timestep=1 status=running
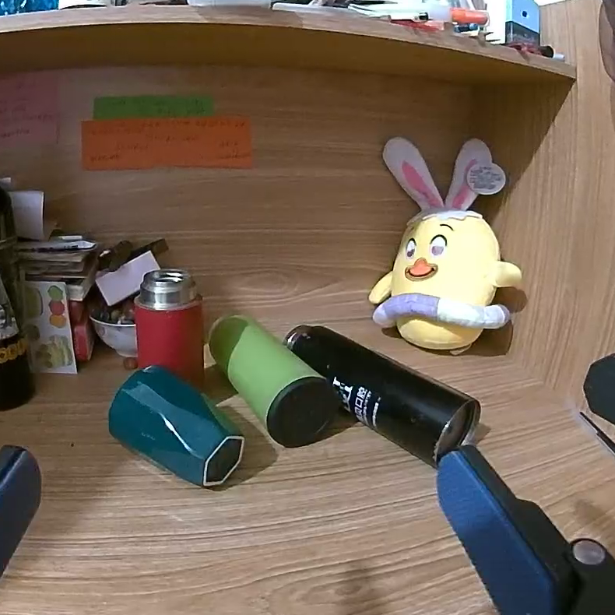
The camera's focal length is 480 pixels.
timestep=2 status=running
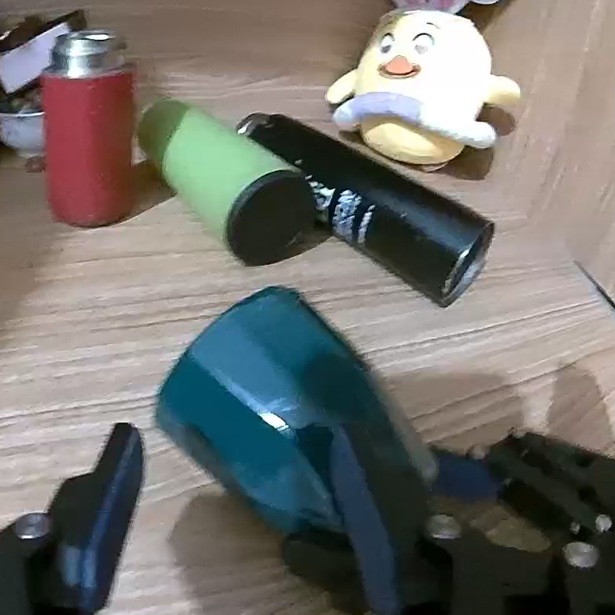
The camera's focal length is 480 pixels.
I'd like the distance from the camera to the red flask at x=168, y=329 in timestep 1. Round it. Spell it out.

sixteen inches

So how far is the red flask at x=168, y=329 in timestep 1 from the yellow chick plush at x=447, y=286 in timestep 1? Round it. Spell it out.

thirteen inches

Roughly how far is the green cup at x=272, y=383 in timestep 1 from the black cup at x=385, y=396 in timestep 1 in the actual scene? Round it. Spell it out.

four inches

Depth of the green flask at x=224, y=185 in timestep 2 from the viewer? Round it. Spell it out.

eleven inches

